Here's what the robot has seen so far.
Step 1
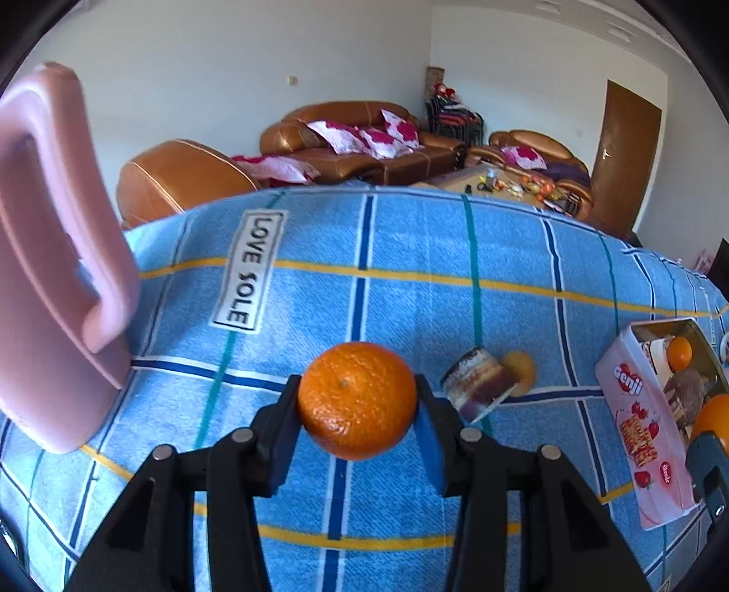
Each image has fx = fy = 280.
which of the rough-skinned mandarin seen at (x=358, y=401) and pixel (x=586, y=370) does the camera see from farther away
pixel (x=586, y=370)
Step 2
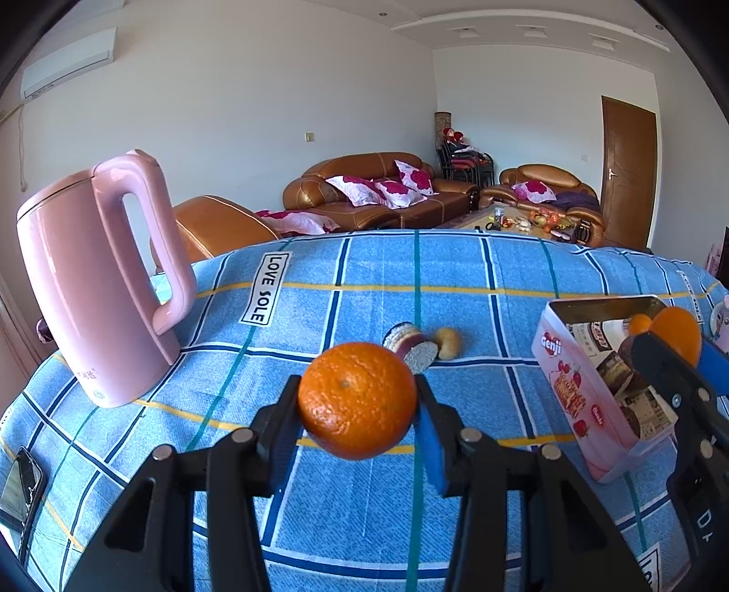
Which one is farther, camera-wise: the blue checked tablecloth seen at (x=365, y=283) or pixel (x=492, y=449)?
blue checked tablecloth seen at (x=365, y=283)
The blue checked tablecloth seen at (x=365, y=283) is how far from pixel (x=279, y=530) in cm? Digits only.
22.6
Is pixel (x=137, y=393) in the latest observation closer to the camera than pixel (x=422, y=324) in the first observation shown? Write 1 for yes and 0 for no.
0
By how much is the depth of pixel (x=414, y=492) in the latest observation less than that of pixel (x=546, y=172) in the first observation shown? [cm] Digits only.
214.7
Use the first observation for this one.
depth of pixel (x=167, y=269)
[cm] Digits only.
19.0
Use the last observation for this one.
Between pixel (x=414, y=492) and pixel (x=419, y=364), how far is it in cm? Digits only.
9.9
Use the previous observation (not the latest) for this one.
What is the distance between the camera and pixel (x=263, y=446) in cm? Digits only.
7.3
